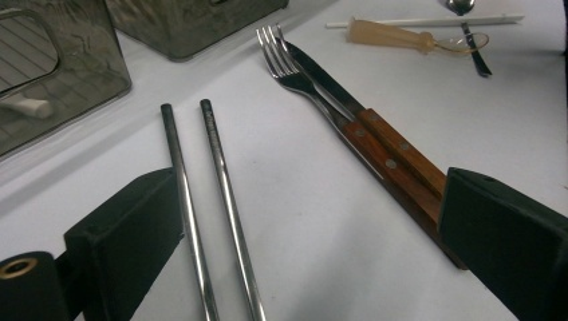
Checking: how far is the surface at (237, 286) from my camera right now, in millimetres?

122 mm

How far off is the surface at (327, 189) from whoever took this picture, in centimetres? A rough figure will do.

16 cm

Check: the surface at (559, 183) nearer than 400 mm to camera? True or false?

true

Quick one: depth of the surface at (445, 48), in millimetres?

276 mm

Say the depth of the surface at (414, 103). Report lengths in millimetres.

218 mm

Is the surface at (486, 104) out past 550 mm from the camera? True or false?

false

